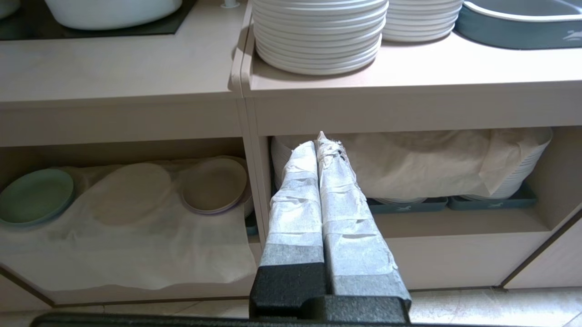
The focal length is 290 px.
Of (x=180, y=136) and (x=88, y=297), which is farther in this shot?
(x=88, y=297)

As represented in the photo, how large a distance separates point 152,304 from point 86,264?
35.0cm

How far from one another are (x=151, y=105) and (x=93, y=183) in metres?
0.595

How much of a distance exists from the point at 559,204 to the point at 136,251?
3.892 ft

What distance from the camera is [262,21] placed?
0.476m

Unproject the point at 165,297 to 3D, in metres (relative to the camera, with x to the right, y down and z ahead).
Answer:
(-0.460, 0.483, 1.066)

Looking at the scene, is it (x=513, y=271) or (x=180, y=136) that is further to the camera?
(x=513, y=271)

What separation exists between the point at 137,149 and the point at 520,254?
1298 mm

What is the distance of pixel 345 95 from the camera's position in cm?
48.4

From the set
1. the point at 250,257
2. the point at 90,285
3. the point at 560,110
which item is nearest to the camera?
the point at 560,110

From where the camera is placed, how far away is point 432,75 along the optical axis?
50.2 cm

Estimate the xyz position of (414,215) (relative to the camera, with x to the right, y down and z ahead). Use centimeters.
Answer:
(36.5, 15.0, 86.6)

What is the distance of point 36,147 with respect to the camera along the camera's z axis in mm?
981

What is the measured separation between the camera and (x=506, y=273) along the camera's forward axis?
3.320ft

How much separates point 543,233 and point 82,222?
132.0cm

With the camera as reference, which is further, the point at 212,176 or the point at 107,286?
the point at 107,286

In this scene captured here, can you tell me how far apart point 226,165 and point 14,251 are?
62.2 cm

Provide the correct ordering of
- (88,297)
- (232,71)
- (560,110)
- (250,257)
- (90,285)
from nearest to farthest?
(232,71)
(560,110)
(250,257)
(90,285)
(88,297)

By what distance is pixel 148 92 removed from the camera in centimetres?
47.6

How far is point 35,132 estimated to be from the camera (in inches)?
20.65

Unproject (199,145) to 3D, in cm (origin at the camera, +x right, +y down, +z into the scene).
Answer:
(-31.4, -6.8, 100.1)

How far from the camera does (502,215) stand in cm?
86.2

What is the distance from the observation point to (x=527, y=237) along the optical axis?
0.845m
